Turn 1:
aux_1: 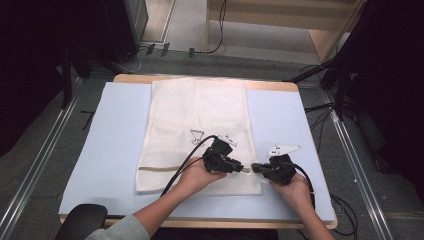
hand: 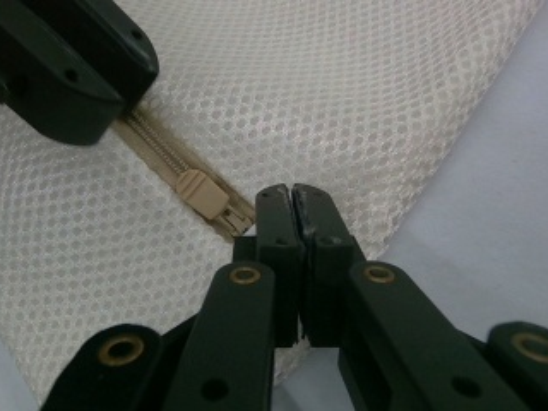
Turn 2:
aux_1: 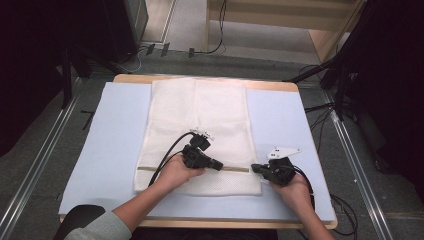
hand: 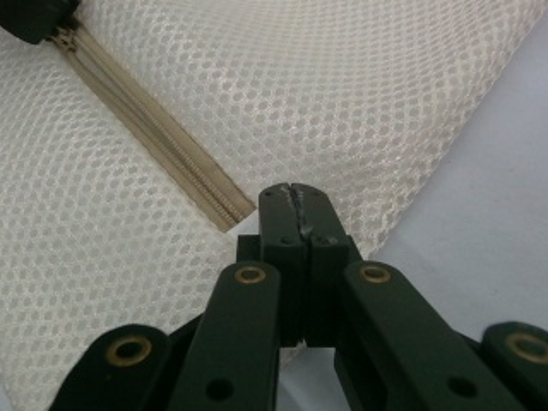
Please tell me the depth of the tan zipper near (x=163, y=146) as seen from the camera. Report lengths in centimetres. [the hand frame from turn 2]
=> 10.8 centimetres
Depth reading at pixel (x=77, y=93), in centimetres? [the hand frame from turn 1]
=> 8.3 centimetres
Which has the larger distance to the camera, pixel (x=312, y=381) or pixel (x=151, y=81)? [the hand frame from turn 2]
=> pixel (x=151, y=81)
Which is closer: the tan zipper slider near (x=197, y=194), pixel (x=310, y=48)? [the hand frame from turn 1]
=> the tan zipper slider near (x=197, y=194)
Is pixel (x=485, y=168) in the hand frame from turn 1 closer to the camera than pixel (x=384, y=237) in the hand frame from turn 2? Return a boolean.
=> false
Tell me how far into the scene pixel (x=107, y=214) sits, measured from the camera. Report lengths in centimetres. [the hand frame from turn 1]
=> 10.6 centimetres
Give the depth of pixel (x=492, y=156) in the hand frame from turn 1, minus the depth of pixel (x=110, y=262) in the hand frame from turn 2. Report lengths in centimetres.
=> 2.2 centimetres
